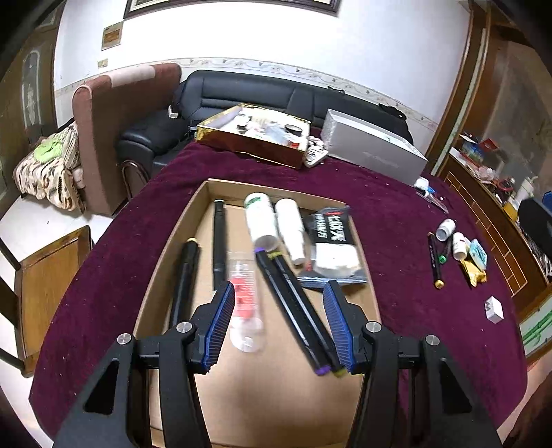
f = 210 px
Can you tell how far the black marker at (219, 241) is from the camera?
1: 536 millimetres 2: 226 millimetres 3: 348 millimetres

2: 226 millimetres

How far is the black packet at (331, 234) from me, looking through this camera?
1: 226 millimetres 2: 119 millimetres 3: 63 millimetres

1: 226 millimetres

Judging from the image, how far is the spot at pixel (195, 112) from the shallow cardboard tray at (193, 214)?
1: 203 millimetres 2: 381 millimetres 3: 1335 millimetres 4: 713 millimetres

3: 1335 millimetres

